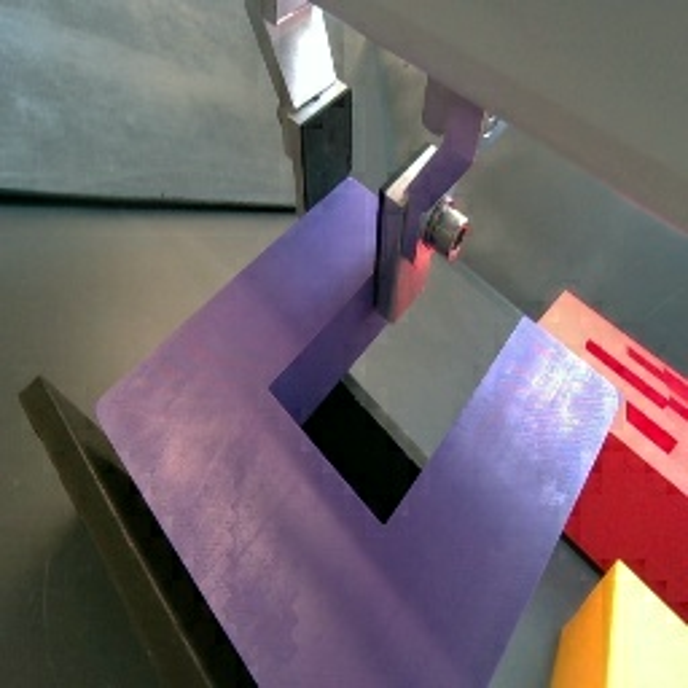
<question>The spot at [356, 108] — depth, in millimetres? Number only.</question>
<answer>515</answer>
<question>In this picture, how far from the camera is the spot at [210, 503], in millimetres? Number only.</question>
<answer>140</answer>
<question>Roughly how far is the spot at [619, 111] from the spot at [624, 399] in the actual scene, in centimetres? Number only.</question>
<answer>22.7</answer>
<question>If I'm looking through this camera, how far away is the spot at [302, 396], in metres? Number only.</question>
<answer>0.186</answer>
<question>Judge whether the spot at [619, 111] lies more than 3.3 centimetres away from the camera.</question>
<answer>yes</answer>
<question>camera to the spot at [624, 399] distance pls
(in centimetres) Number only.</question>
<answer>25.6</answer>
